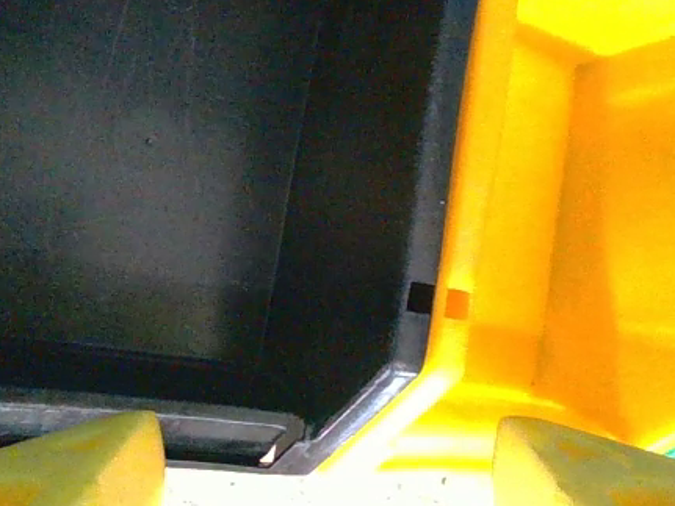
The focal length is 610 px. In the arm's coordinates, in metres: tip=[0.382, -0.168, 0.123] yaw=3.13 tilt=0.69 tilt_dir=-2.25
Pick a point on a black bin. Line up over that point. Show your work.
Black bin: pixel (130, 115)
Where the gripper would land: (170, 349)
Gap right in the picture ≈ -0.014 m
Gap up in the picture ≈ 0.072 m
Picture right, in the arm's axes = (cos(yaw), sin(yaw)) = (cos(3.13), sin(3.13)) = (-1.000, 0.012)
Picture up, in the arm's axes = (-sin(yaw), cos(yaw)) = (-0.012, -1.000)
Move = gap right · picture right + gap up · picture up = -0.014 · (-1.000, 0.012) + 0.072 · (-0.012, -1.000) = (0.013, -0.072) m
Goal = tip + move = (0.382, -0.168) + (0.013, -0.072) = (0.395, -0.240) m
Length of the move = √(0.013² + (-0.072)²) = 0.073 m
Lined up already (within 0.02 m)? 0.073 ≥ 0.02, so no
